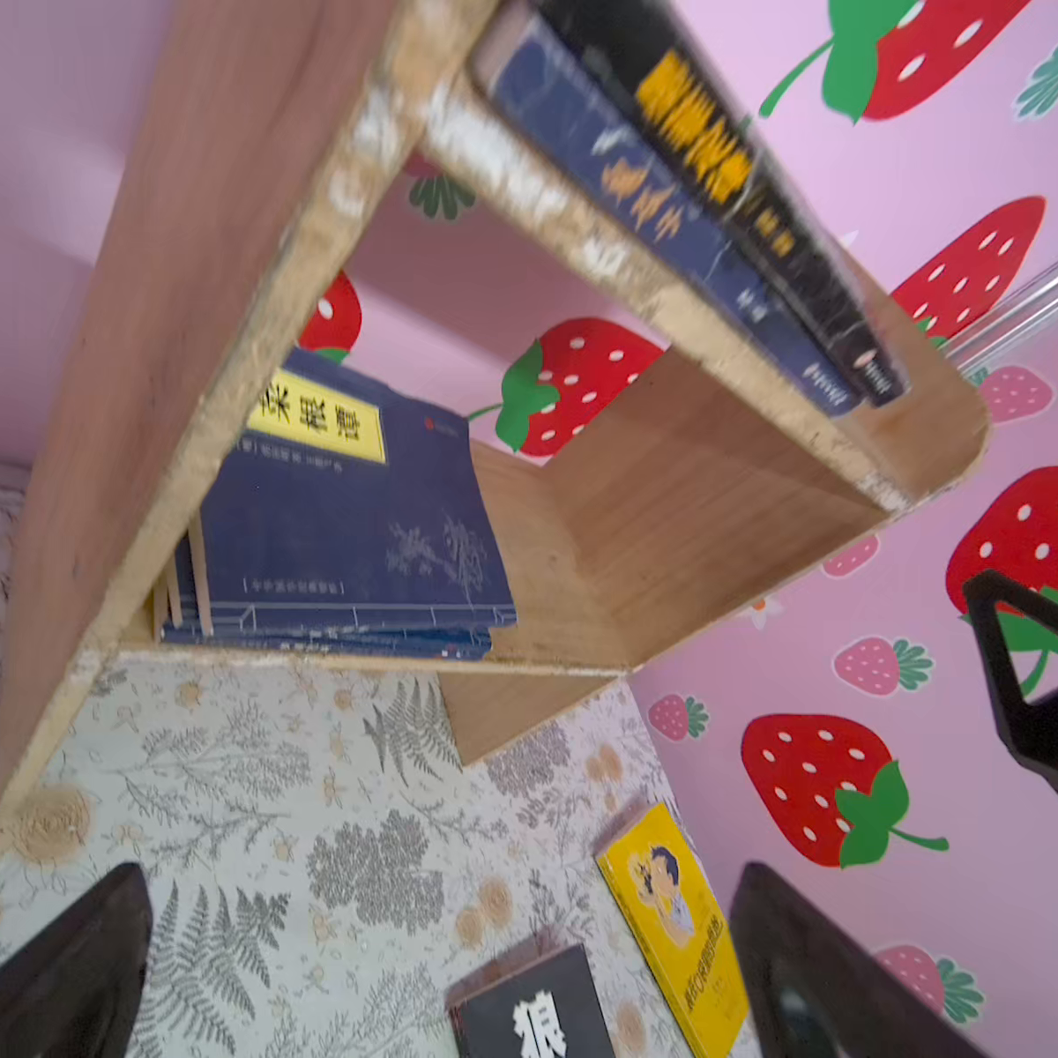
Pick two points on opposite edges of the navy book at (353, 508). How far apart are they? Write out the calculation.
Real size ≈ 13.2 cm
Opposite edges: (350, 369), (356, 631)
Size in the image = sqrt((356 - 350)^2 + (631 - 369)^2) = 262 px
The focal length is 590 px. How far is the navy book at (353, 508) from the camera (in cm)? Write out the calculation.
Distance = focal length * real size / size in the image = 590 * 13.2 / 262 = 29.7 cm
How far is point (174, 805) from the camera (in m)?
0.414
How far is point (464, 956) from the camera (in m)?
0.487
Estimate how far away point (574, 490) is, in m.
0.532
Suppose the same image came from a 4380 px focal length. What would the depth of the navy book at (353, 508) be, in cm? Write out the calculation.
Distance = focal length * real size / size in the image = 4380 * 13.2 / 262 = 220.7 cm
